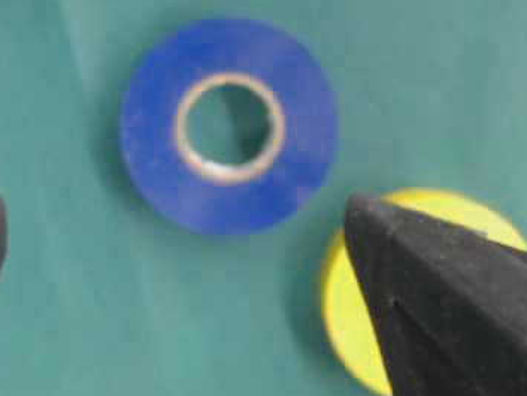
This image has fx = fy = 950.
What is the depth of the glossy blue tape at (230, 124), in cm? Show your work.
True span ≈ 7.5 cm
Edge pixels: (120, 127), (336, 127)
Span in the image = 336 - 120 = 216 px
Depth = focal length × true span / span in the image = 950 × 7.5 / 216 = 33.0 cm
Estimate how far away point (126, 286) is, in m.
0.351
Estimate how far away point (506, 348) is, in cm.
10.5
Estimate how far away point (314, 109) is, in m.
0.327
